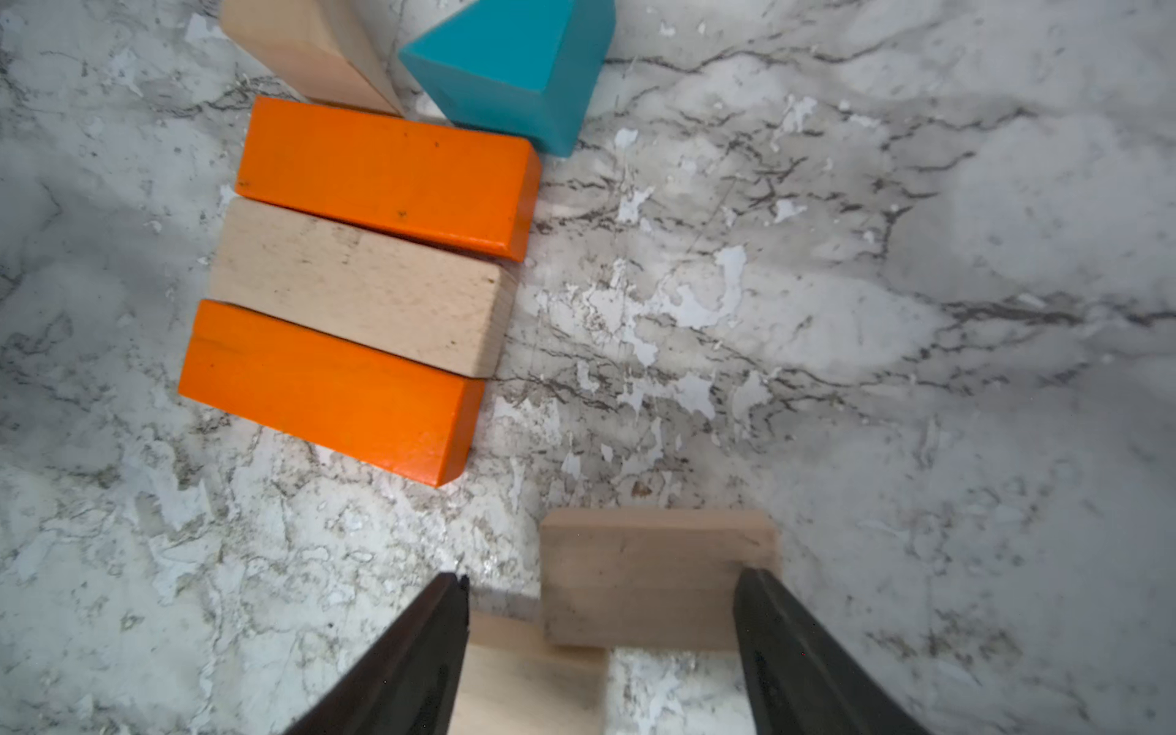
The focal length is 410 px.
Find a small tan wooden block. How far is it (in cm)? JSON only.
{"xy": [422, 302], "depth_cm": 11.0}
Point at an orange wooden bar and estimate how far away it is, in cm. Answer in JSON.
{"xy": [438, 185], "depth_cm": 11.1}
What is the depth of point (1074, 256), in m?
0.103
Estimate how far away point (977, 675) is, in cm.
10.2
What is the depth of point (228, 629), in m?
0.130
